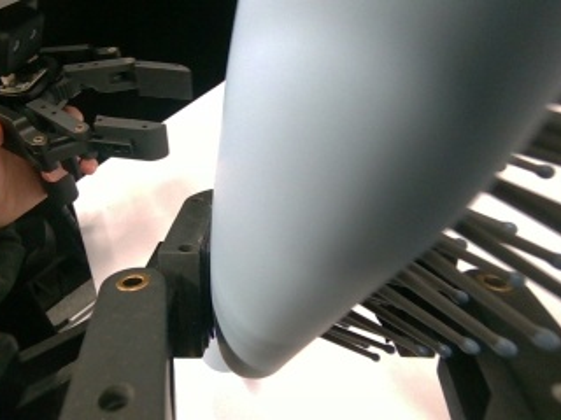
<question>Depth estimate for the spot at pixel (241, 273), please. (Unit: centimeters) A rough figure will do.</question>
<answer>Around 6 cm</answer>
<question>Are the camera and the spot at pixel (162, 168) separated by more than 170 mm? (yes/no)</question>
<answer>Yes</answer>
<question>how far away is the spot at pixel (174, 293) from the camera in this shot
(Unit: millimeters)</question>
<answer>Around 78 mm</answer>
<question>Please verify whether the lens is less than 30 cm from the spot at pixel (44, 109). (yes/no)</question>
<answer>Yes</answer>
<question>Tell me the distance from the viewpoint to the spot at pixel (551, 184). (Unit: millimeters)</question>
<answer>Around 221 mm</answer>
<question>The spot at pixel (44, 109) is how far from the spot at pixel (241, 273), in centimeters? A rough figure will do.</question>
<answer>Around 22 cm</answer>
